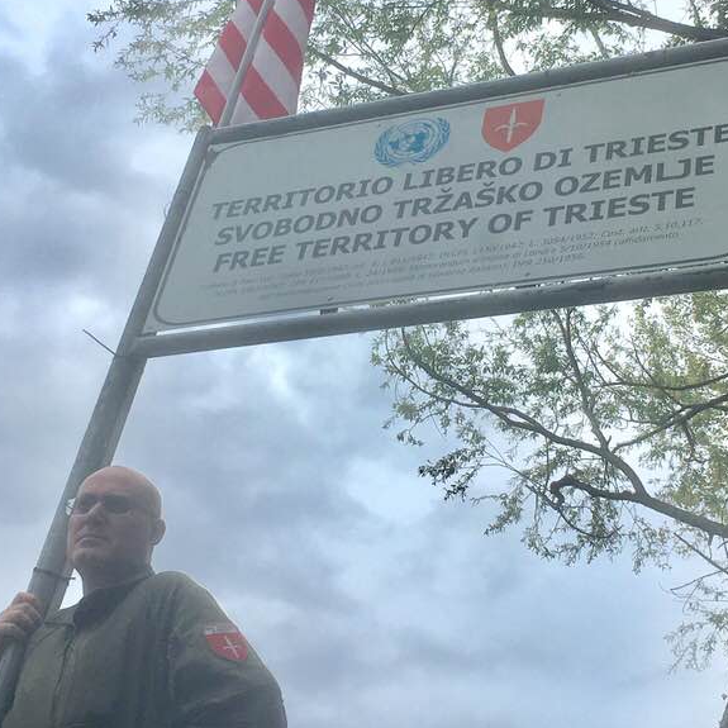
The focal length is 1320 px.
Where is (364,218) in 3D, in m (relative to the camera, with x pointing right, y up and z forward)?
(0.00, 0.52, 4.66)

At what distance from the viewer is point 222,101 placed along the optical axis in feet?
19.3

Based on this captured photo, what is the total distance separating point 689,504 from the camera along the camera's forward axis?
1231 cm

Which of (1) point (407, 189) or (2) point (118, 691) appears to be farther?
(1) point (407, 189)

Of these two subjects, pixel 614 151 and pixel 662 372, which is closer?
pixel 614 151

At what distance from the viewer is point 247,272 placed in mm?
4763

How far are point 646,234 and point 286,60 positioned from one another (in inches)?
99.1

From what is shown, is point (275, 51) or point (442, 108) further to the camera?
point (275, 51)

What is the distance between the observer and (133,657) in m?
3.57

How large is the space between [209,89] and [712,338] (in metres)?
8.20

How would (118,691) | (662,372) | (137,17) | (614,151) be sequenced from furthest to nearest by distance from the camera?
(662,372)
(137,17)
(614,151)
(118,691)

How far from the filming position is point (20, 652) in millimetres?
4003

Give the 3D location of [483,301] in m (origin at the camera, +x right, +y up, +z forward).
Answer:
(0.39, 0.20, 4.29)

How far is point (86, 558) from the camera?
3.81 meters

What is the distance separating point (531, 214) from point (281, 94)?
77.0 inches

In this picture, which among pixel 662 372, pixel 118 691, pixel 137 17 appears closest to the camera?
pixel 118 691

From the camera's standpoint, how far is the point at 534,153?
14.7ft

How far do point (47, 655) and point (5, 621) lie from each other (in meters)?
0.24

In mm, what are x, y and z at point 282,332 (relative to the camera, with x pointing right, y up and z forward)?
(-282, 112, 4594)

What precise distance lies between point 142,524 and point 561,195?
172cm

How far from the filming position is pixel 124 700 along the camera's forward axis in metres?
3.53

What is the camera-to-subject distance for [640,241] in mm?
4098

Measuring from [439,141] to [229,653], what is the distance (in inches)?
83.3
